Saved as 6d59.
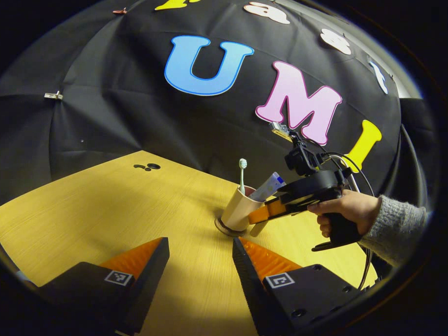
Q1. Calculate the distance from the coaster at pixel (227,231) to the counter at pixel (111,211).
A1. approximately 271 millimetres

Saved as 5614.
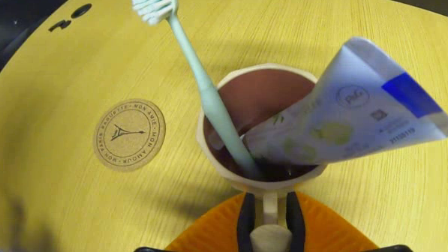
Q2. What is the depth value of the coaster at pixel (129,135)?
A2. approximately 256 millimetres

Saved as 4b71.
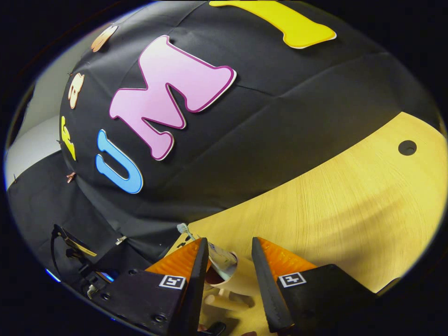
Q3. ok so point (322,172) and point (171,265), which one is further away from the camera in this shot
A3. point (322,172)

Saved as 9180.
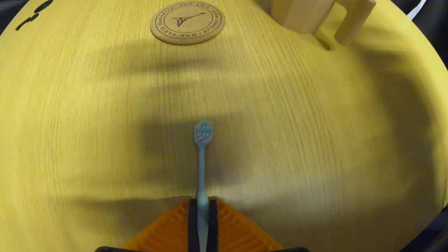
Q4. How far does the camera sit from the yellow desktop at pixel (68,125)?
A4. approximately 154 millimetres

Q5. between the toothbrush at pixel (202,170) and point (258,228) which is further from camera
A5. the toothbrush at pixel (202,170)

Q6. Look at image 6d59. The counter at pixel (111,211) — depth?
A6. approximately 253 millimetres

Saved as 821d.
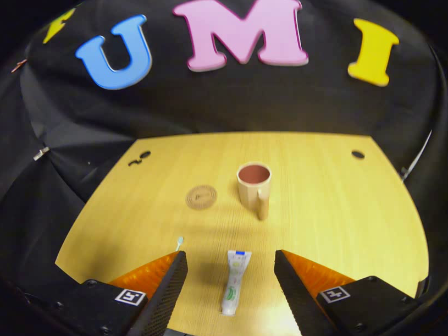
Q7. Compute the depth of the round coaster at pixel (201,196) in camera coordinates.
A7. approximately 494 millimetres

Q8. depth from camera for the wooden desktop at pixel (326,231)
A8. approximately 331 millimetres

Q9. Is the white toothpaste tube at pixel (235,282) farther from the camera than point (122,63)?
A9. no

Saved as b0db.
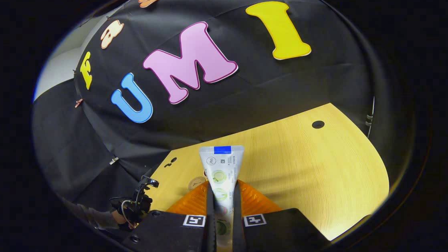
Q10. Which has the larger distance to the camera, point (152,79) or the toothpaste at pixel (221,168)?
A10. point (152,79)

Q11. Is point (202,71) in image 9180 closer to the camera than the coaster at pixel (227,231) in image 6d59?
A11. yes

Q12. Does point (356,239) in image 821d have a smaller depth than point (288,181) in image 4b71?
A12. yes

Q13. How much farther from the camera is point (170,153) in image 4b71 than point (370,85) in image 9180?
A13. 227 millimetres

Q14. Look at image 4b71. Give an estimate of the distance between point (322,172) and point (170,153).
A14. approximately 435 millimetres

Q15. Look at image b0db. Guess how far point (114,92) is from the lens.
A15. approximately 568 millimetres

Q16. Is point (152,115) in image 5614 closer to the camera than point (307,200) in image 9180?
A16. no

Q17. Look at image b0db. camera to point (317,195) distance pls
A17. approximately 212 millimetres

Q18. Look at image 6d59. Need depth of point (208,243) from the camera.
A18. approximately 293 millimetres

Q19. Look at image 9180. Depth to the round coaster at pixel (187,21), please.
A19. approximately 212 millimetres

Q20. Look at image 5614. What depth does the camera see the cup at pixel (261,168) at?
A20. approximately 168 millimetres

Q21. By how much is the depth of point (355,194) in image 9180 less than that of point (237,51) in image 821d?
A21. 246 millimetres

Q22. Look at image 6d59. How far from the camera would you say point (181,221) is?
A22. approximately 329 millimetres

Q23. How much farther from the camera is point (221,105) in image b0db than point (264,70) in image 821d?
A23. 127 millimetres

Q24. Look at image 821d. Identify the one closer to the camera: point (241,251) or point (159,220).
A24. point (241,251)

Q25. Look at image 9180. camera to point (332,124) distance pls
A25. approximately 187 millimetres

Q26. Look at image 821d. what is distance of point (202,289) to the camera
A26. approximately 280 millimetres

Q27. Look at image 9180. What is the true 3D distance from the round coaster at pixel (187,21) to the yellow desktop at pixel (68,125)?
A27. approximately 193 millimetres

